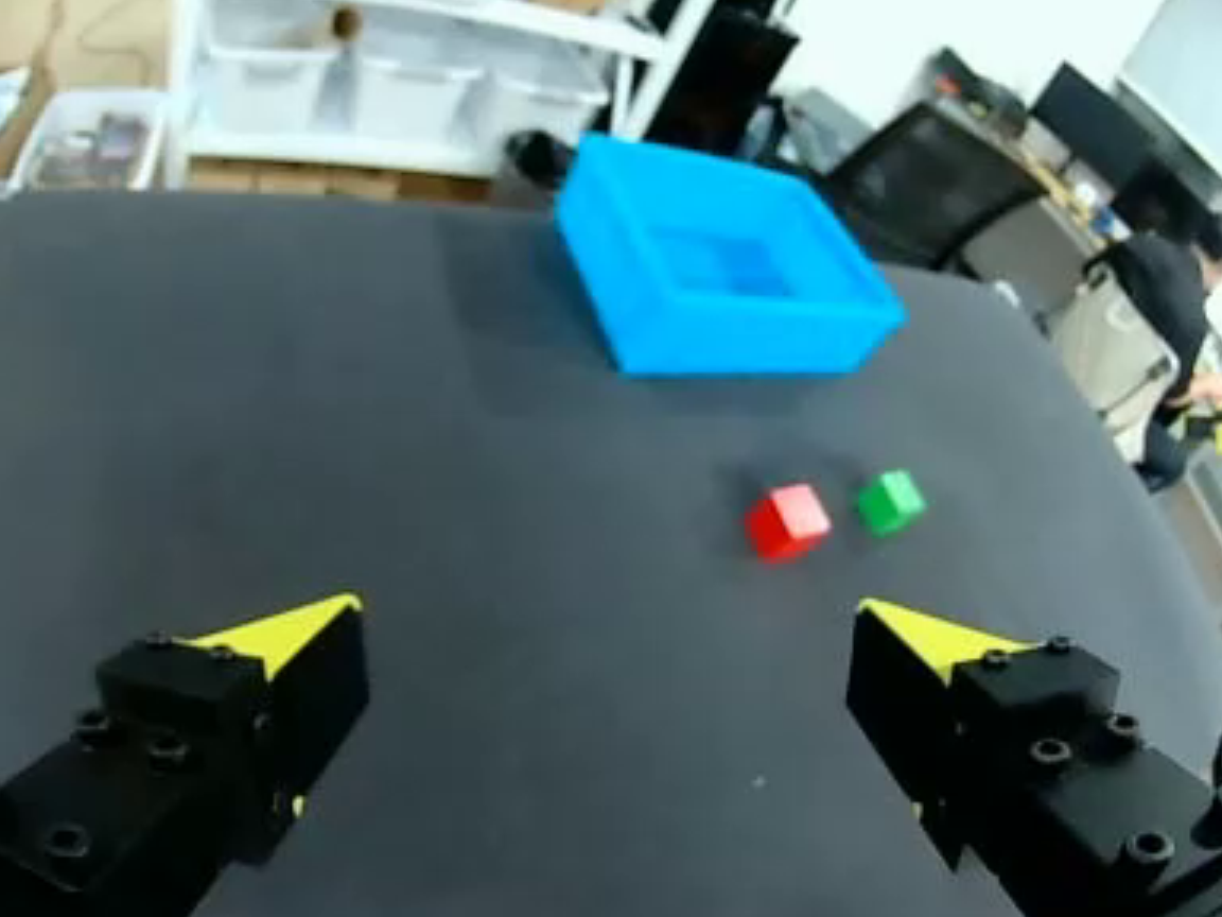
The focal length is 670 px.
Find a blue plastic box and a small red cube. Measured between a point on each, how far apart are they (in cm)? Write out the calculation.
Blue plastic box: at (717, 265), depth ≈ 54.4 cm
Small red cube: at (787, 520), depth ≈ 34.6 cm
Gap across the image ≈ 16.4 cm
Depth gap = 54.4 - 34.6 = 19.8 cm
Total distance = sqrt(gap across the image^2 + depth gap^2) = sqrt(16.4^2 + 19.8^2) = 25.7 cm
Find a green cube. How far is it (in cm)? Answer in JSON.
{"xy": [886, 504], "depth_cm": 40.2}
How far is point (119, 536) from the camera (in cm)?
21.1
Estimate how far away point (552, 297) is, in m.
0.434
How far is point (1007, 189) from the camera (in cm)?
130.7
